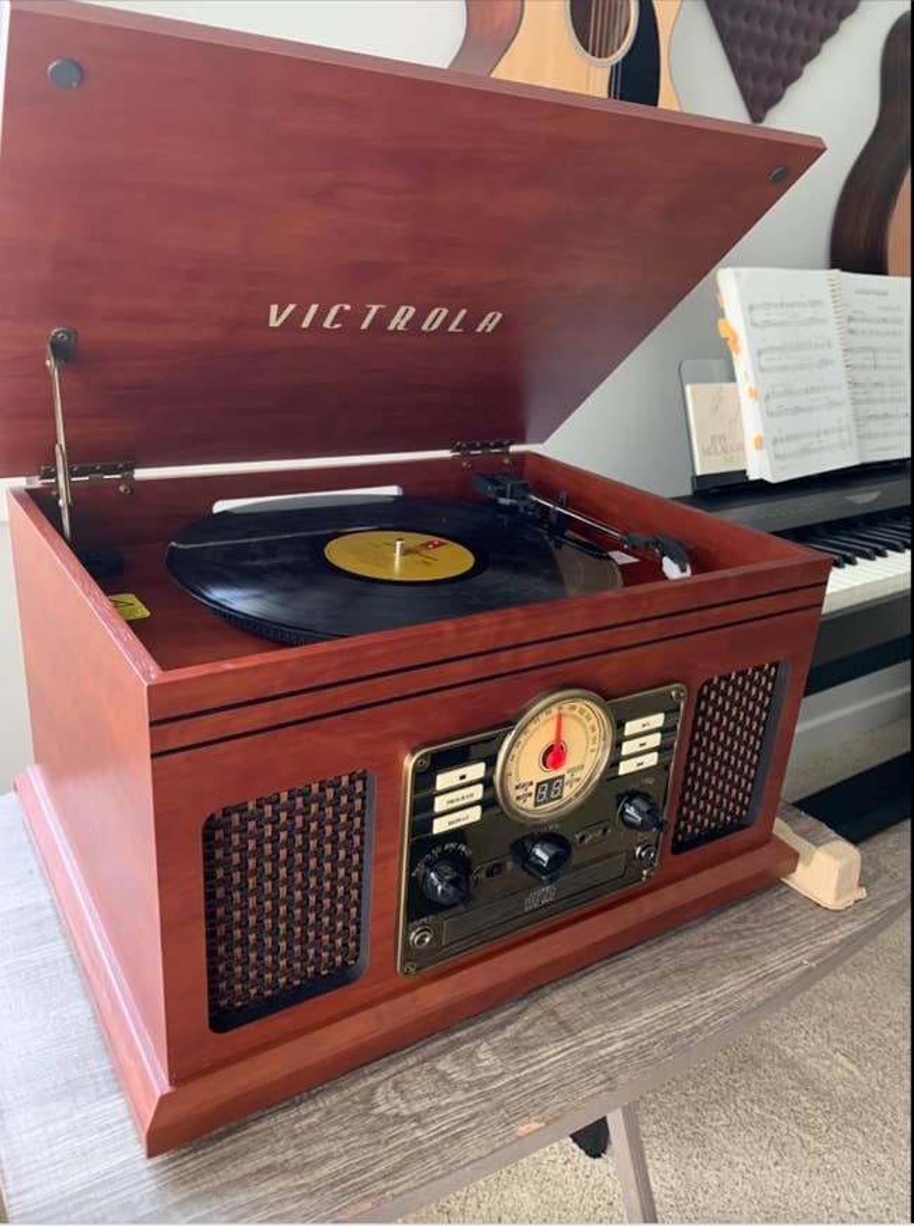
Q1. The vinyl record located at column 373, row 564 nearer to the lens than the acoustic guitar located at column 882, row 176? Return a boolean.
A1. True

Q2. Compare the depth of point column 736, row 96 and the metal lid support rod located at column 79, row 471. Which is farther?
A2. Point column 736, row 96.

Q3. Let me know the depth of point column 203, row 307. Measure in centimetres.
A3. 82.2 centimetres.

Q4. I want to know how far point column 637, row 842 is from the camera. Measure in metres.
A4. 0.862 metres.

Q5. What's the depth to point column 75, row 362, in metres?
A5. 0.829 metres.

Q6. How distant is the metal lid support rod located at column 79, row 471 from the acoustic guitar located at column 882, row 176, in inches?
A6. 45.7 inches.

